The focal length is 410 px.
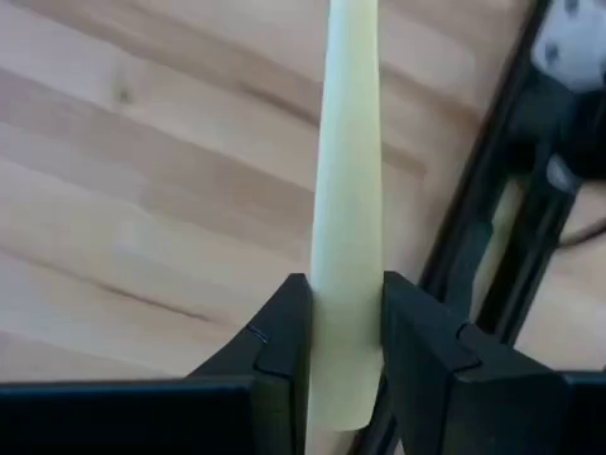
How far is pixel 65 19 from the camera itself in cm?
20.5

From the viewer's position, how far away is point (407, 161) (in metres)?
0.25

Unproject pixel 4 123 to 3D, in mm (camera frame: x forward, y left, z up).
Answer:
(208, 150, 52)

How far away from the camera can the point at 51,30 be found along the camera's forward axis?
0.20m

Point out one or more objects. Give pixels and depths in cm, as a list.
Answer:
- pale stick [344, 201]: 9.5 cm

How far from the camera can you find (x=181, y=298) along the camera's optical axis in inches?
9.41

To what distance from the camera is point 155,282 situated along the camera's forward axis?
235mm

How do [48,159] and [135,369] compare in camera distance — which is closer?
[48,159]

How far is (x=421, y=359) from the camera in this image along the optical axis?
75mm

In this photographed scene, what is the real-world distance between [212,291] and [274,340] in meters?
0.18

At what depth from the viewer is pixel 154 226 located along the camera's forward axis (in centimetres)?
23.0

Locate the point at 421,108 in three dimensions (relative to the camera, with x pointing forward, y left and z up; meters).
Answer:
(0.249, -0.072, 0.073)

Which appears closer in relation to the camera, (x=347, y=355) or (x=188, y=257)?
(x=347, y=355)

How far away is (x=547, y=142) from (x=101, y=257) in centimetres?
26.0

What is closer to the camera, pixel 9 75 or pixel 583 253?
pixel 9 75

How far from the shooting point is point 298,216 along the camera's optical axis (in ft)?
0.80

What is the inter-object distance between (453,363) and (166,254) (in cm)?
19.7

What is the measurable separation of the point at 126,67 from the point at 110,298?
12.5 cm
